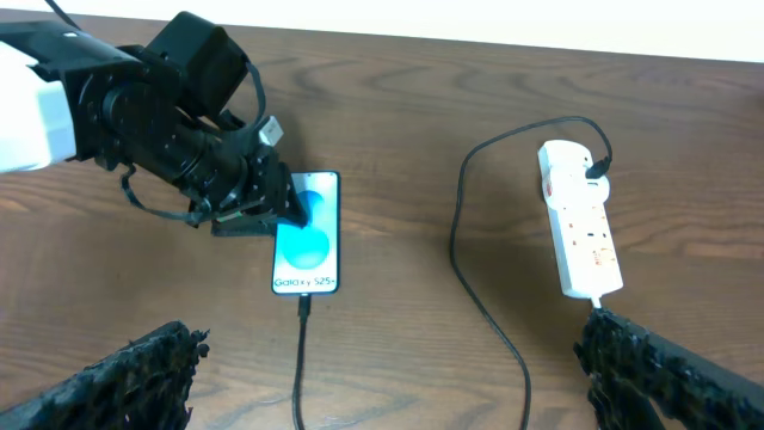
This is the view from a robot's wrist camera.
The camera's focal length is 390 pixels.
Q1. How far across, left or right, is the phone from the jaws? No need to be exact.
A1. 88 mm left

Q2. 200 mm forward along the gripper axis — would that still leave it short of the phone? Return a boolean.
A2. true

